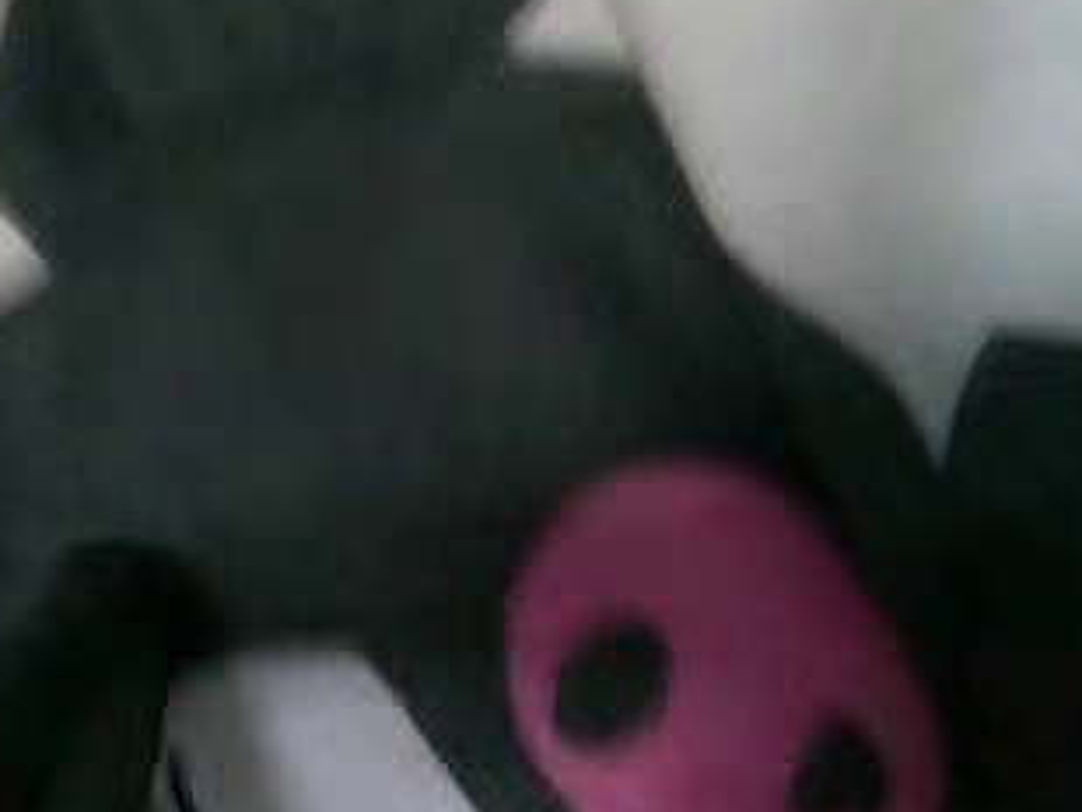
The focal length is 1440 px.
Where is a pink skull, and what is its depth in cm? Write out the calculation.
Pixel: (716, 701)
Edges: (530, 762), (885, 612)
Size in the image = sqrt((885 - 530)^2 + (762 - 612)^2) = 385 px
Physical size: about 2.5 cm
Distance = focal length * physical size / size in the image = 1440 * 2.5 / 385 = 9.4 cm
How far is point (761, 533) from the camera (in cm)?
9.1
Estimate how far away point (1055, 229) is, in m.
0.094
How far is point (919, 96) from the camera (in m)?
0.094
